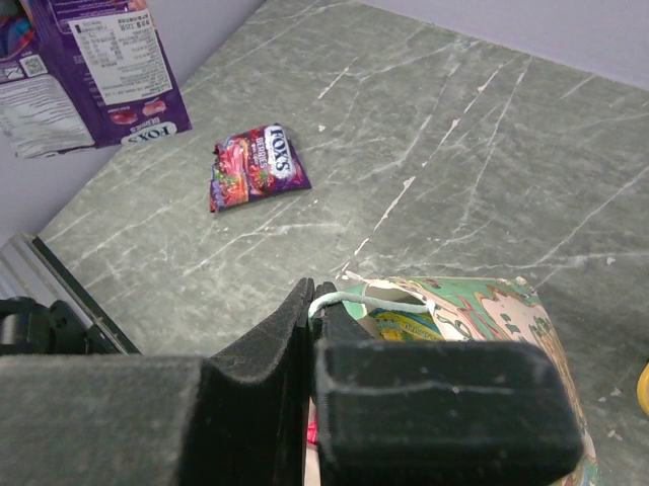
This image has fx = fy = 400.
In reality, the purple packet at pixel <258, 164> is 13.5 cm wide.
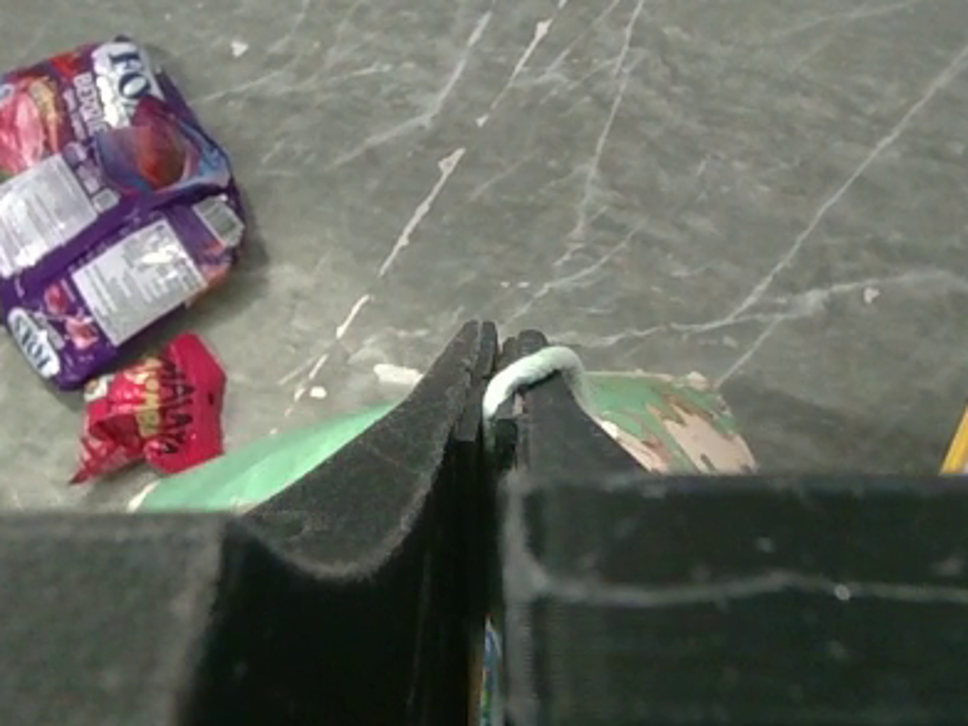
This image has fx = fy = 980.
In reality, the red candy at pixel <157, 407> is 6.7 cm wide.
